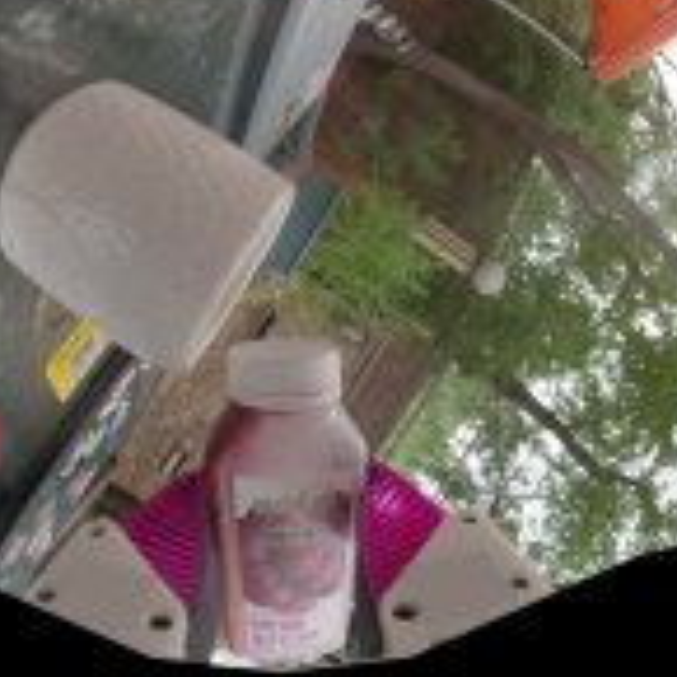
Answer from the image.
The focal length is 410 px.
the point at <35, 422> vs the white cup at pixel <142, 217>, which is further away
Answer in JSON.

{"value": "point at <35, 422>"}

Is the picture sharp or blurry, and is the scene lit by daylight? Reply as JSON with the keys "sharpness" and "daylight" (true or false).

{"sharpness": "blurry", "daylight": true}

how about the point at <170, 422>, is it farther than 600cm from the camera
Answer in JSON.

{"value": false}

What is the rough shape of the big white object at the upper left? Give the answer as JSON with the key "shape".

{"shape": "cylinder"}

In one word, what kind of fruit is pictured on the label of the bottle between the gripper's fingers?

Grapes

